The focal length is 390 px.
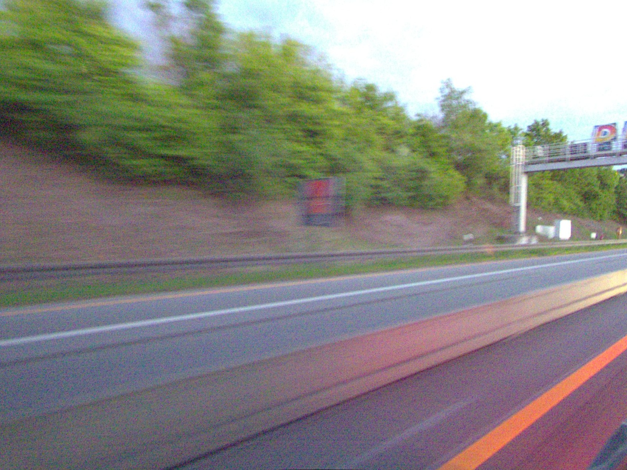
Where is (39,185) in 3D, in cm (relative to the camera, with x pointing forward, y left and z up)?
(1450, 1006, 177)

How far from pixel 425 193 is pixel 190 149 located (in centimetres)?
1819

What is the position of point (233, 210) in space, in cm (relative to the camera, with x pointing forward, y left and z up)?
(1832, 375, 110)

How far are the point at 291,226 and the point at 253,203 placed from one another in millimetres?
2211

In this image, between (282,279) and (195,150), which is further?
(195,150)

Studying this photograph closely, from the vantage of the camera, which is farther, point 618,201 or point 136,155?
point 618,201

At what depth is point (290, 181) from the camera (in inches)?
910

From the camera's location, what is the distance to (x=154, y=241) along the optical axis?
1423 centimetres

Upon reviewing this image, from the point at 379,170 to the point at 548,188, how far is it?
112ft

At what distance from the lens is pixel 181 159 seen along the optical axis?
57.2ft

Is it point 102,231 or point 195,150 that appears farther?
point 195,150

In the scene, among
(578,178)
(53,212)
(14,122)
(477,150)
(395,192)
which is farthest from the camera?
(578,178)

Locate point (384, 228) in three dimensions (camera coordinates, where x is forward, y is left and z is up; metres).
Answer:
(23.54, -4.34, 0.36)

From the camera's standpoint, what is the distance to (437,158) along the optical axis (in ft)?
111

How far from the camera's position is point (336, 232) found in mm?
20485

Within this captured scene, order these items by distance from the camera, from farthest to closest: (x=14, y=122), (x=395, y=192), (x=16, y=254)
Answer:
(x=395, y=192) > (x=14, y=122) > (x=16, y=254)

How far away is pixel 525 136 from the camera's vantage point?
50345 mm

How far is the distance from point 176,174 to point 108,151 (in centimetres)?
345

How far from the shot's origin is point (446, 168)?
35259 millimetres

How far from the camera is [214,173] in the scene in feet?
59.8

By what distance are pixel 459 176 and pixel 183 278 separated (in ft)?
95.4

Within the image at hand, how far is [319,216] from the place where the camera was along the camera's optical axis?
15.8m

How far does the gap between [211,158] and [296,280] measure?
370 inches
